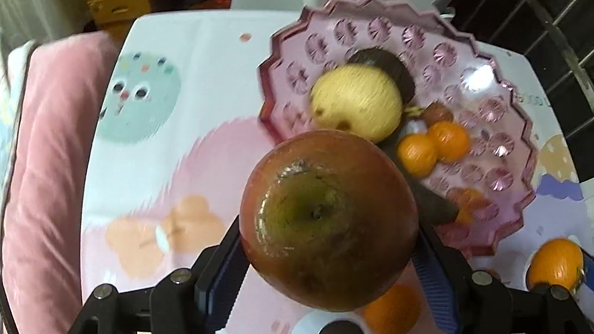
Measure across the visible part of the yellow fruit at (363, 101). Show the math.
Actual size ~ 7.1 cm
Endpoints: (312, 87), (401, 112)
Size in the image = sqrt((401 - 312)**2 + (112 - 87)**2) = 92 px
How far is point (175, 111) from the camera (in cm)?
25.2
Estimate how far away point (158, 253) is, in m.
0.196
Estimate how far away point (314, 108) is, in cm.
22.0
